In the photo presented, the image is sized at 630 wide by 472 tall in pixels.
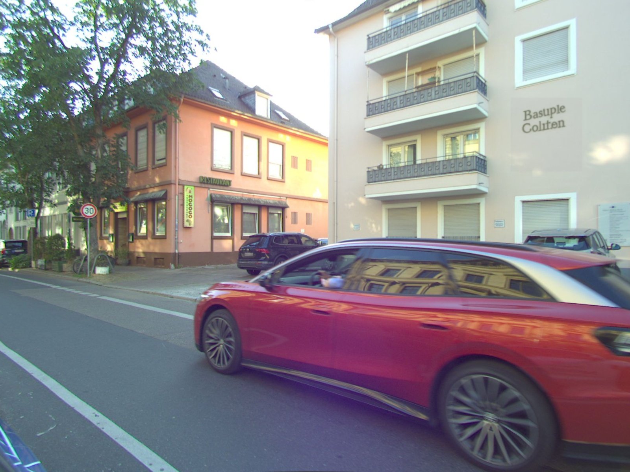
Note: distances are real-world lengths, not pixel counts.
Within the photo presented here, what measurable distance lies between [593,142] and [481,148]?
10.7ft

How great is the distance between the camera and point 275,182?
24.3 meters

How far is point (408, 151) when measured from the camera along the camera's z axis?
16.4m

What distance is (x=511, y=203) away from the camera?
44.1 feet

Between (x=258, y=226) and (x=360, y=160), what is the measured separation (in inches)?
330

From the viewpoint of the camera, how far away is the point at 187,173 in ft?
64.6

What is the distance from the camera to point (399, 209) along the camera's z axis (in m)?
16.3

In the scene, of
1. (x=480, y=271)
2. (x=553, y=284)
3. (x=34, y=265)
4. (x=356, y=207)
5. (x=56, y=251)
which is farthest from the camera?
(x=34, y=265)

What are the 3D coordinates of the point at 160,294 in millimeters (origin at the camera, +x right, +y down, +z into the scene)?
(-4523, 1648, 11475)

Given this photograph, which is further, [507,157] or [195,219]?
[195,219]

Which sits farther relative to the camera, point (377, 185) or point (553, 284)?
point (377, 185)

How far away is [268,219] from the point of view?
2391cm

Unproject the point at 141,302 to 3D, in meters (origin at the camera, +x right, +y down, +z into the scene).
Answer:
(-4.41, 1.65, 9.96)

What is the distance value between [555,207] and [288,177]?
15929mm

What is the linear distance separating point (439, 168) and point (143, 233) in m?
15.5

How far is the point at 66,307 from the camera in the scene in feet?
29.7

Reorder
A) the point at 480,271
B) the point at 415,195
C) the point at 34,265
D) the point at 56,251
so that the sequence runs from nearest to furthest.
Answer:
the point at 480,271 → the point at 415,195 → the point at 56,251 → the point at 34,265

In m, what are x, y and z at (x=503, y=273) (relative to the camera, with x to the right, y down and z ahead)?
(1.30, 0.25, 2.72)

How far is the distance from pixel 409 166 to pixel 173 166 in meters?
11.4

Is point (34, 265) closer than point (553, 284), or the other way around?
point (553, 284)

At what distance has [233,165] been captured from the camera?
2187 centimetres

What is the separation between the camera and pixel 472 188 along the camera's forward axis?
13457 millimetres

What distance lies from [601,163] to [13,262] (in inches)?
1103
